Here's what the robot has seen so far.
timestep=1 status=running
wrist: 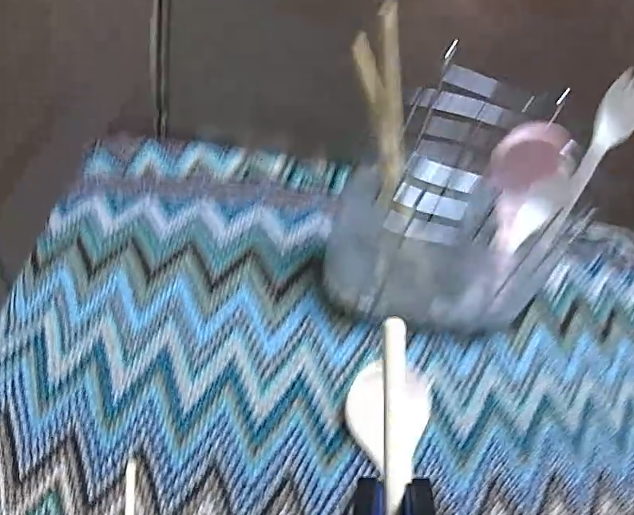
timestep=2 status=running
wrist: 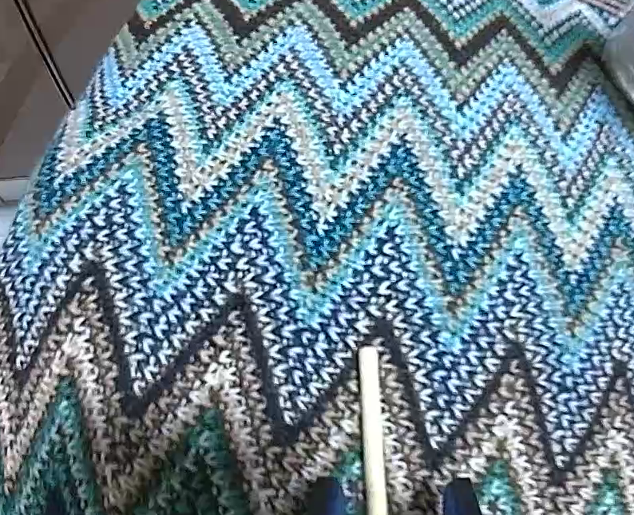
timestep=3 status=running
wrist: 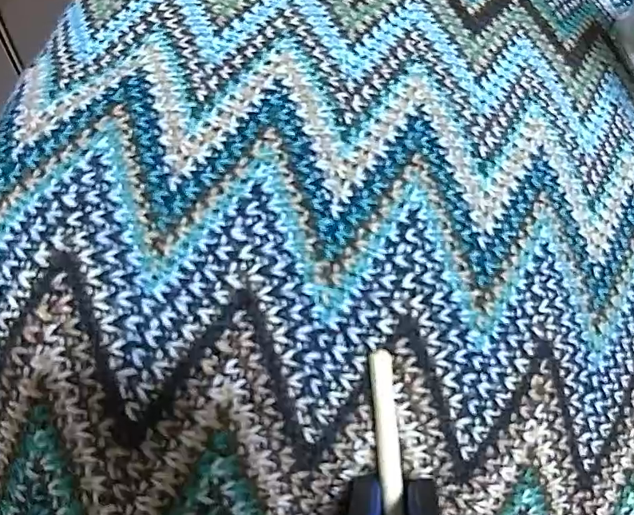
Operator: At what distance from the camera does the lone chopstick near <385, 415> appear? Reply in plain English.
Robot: It's roughly 0.118 m from the lens.
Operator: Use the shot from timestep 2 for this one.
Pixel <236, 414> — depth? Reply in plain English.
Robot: The camera is 0.129 m from pixel <236, 414>.
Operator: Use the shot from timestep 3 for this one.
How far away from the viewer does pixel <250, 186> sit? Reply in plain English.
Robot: It's 0.137 m away.
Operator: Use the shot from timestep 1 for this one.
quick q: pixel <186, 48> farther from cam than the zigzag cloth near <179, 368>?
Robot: Yes
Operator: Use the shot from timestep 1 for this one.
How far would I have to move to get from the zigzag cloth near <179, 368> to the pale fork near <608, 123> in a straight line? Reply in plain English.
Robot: Roughly 0.294 m in a straight line.
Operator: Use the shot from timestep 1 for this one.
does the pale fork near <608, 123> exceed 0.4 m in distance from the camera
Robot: No
